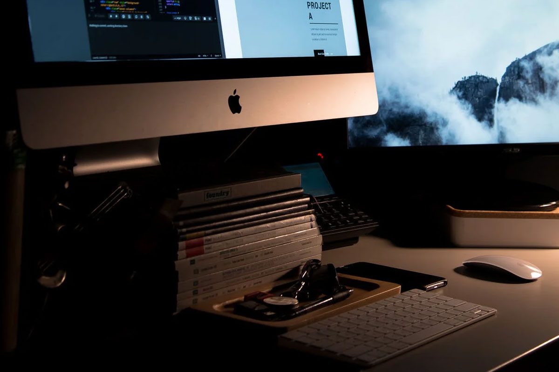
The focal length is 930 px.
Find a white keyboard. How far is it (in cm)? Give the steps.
Pixel: (385, 328)
Opposite edges: (281, 344), (494, 309)
Apparent size = sqrt((494 - 281)^2 + (344 - 309)^2) = 216 px
Real size ≈ 24.5 cm
Depth = focal length * real size / apparent size = 930 * 24.5 / 216 = 105.5 cm
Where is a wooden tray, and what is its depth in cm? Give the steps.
Pixel: (349, 304)
Opposite edges: (193, 309), (399, 292)
Apparent size = sqrt((399 - 193)^2 + (309 - 292)^2) = 207 px
Real size ≈ 25.3 cm
Depth = focal length * real size / apparent size = 930 * 25.3 / 207 = 113.7 cm
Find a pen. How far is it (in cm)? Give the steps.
Pixel: (319, 303)
Opposite edges: (284, 317), (352, 290)
Apparent size = sqrt((352 - 284)^2 + (317 - 290)^2) = 73 px
Real size ≈ 8.9 cm
Depth = focal length * real size / apparent size = 930 * 8.9 / 73 = 113.4 cm
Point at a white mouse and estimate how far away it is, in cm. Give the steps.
Pixel: (506, 265)
Opposite edges: (462, 262), (541, 272)
Apparent size = sqrt((541 - 462)^2 + (272 - 262)^2) = 80 px
Real size ≈ 11.2 cm
Depth = focal length * real size / apparent size = 930 * 11.2 / 80 = 130.2 cm
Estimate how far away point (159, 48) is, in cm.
117.1
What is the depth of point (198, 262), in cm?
112.8
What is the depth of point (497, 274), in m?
1.328
